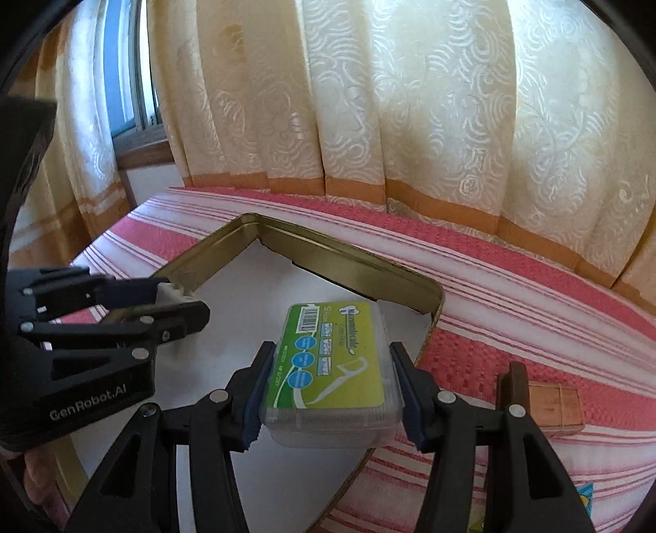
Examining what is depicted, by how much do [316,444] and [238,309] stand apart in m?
0.143

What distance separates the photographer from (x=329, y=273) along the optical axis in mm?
225

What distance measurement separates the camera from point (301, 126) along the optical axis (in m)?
0.284

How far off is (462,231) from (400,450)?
0.274m

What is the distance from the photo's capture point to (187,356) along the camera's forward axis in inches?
6.58

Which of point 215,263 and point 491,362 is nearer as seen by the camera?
point 491,362

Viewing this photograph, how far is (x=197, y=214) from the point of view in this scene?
34.8cm

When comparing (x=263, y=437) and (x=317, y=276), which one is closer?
(x=263, y=437)

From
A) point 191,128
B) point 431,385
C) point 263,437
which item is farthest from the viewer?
point 191,128

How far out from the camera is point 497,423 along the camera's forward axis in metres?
0.062

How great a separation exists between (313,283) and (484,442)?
0.185 m

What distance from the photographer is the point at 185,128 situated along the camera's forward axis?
0.339 meters

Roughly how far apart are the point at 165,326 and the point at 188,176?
1.540 ft

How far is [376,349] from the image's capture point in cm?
10.2

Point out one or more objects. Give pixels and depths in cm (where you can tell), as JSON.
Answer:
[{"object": "striped cloth", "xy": [513, 295], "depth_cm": 21.7}, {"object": "tray", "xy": [312, 246], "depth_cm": 22.1}, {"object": "small brown block", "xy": [554, 410]}, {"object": "green box", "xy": [334, 361], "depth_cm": 9.8}]

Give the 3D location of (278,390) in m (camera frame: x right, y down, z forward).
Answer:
(-0.020, 0.041, 0.087)

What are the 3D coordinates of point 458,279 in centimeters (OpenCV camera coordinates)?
(13.0, -0.3, 23.6)

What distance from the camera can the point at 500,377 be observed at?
6.03 inches
